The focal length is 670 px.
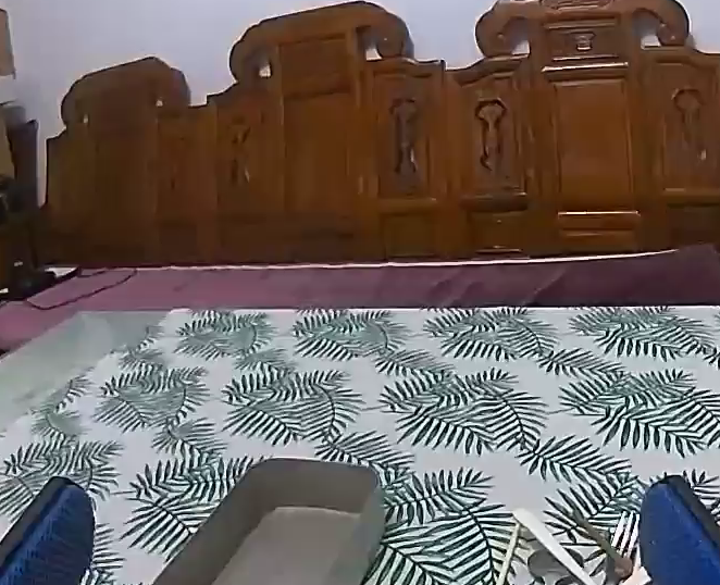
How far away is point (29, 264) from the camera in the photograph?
6.896ft

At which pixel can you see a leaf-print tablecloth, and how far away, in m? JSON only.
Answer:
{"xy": [481, 405], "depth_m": 0.726}

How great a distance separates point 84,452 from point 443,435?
0.423 meters

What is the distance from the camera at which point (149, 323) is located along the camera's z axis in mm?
1157

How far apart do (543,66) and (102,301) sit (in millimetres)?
1292

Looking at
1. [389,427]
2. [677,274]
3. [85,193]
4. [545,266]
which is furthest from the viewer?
[85,193]

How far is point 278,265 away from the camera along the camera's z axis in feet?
6.029

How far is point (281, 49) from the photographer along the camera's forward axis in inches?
69.83

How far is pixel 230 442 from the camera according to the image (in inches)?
28.73

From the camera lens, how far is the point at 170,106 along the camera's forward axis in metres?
1.946

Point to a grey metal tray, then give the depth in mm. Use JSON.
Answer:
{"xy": [269, 579], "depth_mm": 507}

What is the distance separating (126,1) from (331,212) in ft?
3.318

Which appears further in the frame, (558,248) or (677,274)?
(558,248)

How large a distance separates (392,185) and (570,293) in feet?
1.921

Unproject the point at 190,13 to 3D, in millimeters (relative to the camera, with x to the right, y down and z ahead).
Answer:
(-514, -847, 1869)

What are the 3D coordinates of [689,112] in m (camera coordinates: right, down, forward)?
(0.775, -0.427, 1.409)

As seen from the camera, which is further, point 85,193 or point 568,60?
point 85,193

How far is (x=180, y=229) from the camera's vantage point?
1.964 m

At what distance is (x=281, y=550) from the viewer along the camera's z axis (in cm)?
53.9
